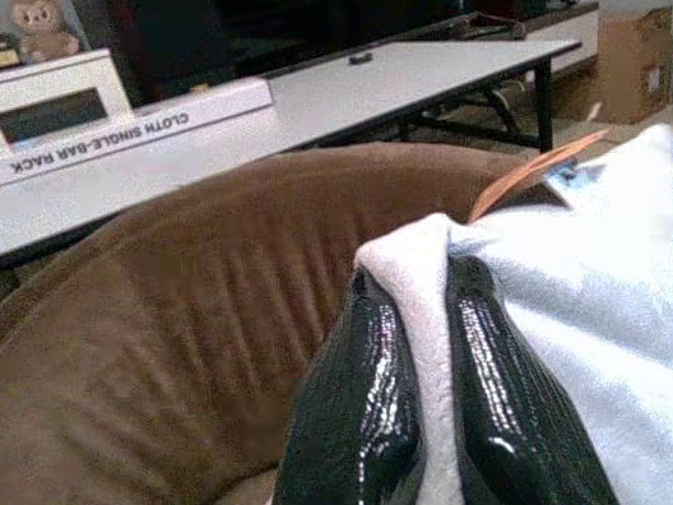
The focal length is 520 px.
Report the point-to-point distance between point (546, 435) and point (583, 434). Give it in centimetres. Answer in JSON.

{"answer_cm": 0.7}

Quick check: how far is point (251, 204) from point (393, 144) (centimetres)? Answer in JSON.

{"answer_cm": 21.1}

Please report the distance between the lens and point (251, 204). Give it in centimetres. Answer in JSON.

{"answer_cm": 67.3}

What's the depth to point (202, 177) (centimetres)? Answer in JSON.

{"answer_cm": 78.1}

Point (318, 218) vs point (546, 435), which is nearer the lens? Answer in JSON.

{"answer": "point (546, 435)"}

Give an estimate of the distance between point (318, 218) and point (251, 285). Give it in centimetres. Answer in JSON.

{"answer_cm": 11.6}

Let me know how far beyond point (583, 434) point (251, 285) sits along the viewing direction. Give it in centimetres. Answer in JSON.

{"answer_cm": 59.1}

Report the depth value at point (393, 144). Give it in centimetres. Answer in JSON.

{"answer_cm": 71.9}

